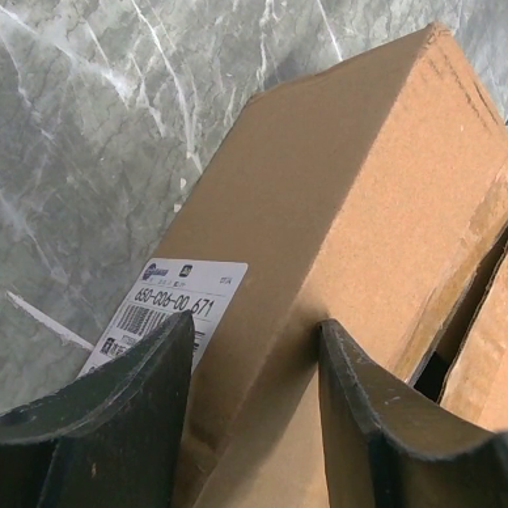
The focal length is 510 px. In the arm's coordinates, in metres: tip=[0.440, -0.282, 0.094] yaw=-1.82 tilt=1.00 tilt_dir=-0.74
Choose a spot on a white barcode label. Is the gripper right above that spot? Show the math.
White barcode label: pixel (200, 287)
Where the gripper would land: (252, 328)
Offset right in the image ≈ -0.001 m
Offset up in the image ≈ 0.010 m
Image right, in the arm's axes = (cos(yaw), sin(yaw)) = (cos(-1.82), sin(-1.82)) = (-0.247, -0.969)
Image up, in the arm's axes = (-sin(yaw), cos(yaw)) = (0.969, -0.247)
Move = offset right * image right + offset up * image up = -0.001 * (-0.247, -0.969) + 0.010 * (0.969, -0.247) = (0.010, -0.002) m
Target = tip + move = (0.440, -0.282) + (0.010, -0.002) = (0.450, -0.284) m
Length of the move = sqrt(0.010^2 + (-0.002)^2) = 0.010 m
Lined up (within 0.02 m)? 0.010 < 0.02, so yes
